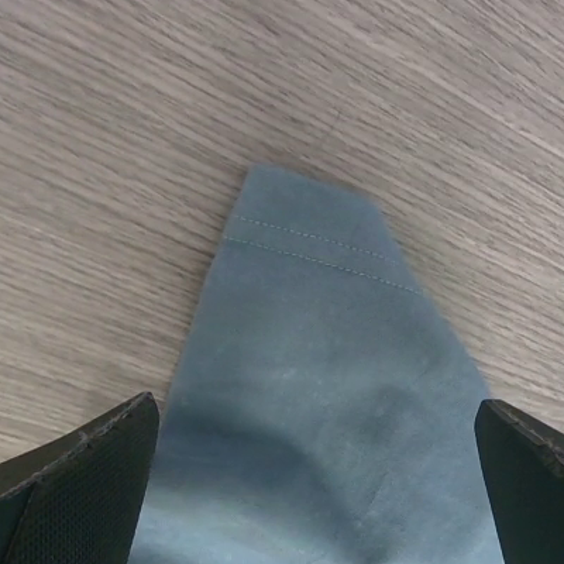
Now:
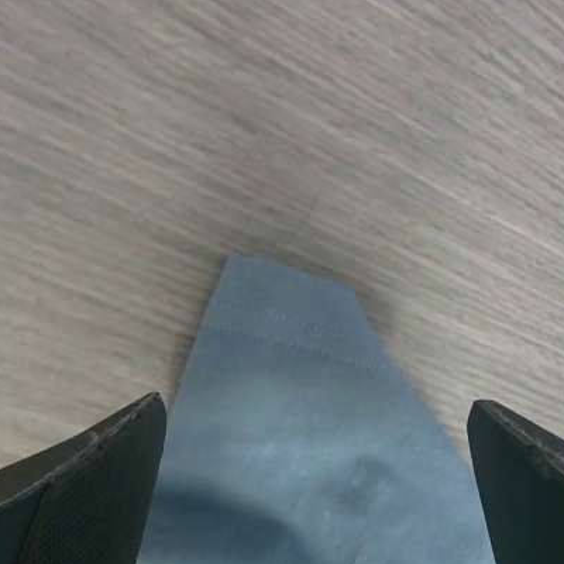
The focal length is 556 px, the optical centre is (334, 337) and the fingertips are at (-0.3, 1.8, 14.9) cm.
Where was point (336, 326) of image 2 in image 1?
[361, 243]
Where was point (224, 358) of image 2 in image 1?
[245, 276]
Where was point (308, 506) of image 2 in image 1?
[329, 436]
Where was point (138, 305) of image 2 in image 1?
[158, 217]
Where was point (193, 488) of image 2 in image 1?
[210, 412]
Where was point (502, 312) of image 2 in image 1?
[536, 239]
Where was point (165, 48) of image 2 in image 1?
out of view
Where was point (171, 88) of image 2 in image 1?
out of view
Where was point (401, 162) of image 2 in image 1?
[431, 72]
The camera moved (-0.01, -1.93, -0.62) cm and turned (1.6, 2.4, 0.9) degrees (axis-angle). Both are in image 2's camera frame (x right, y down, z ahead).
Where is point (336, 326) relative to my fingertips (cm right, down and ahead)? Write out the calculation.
Same point in image 1: (361, 243)
Lens distortion: small
Corrected for the turn = (361, 243) rotated by (-1.6, -2.4, -0.9) degrees = (336, 259)
Parallax in y = 259 - 326 = -67 px
Pixels from centre = 259 - 337 = -78 px
Depth = (focal length * move down - pixels from centre * move ahead) / parallax = (556 * (-1.93) - (-78) * (-0.62)) / (-67) = (-1073.08 - 48.36) / (-67) = -1121.44 / (-67) = 16.7 cm
Right of the camera = (x - centre x) * depth / focal length = (336 - 334) * 16.7 / 556 = 0.1 cm
Down from the camera = (y - centre y) * depth / focal length = (326 - 337) * 16.7 / 556 = -0.3 cm
From the fingertips = (right, down, depth) - fingertips = (0.1, -0.3, 16.7) - (-0.3, 1.8, 14.9) = (0.4, -2.1, 1.8) cm
Between the fingers? no
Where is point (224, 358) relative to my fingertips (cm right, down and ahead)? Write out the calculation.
Same point in image 1: (245, 276)
Lens distortion: small
Corrected for the turn = (245, 276) rotated by (-1.6, -2.4, -0.9) degrees = (220, 293)
Parallax in y = 293 - 358 = -65 px
Pixels from centre = 293 - 337 = -44 px
Depth = (focal length * move down - pixels from centre * move ahead) / parallax = (556 * (-1.93) - (-44) * (-0.62)) / (-65) = (-1073.08 - 27.28) / (-65) = -1100.36 / (-65) = 16.9 cm
Right of the camera = (x - centre x) * depth / focal length = (224 - 334) * 16.9 / 556 = -3.3 cm
Down from the camera = (y - centre y) * depth / focal length = (358 - 337) * 16.9 / 556 = 0.6 cm
From the fingertips = (right, down, depth) - fingertips = (-3.3, 0.6, 16.9) - (-0.3, 1.8, 14.9) = (-3.0, -1.2, 2.0) cm
Between the fingers? no
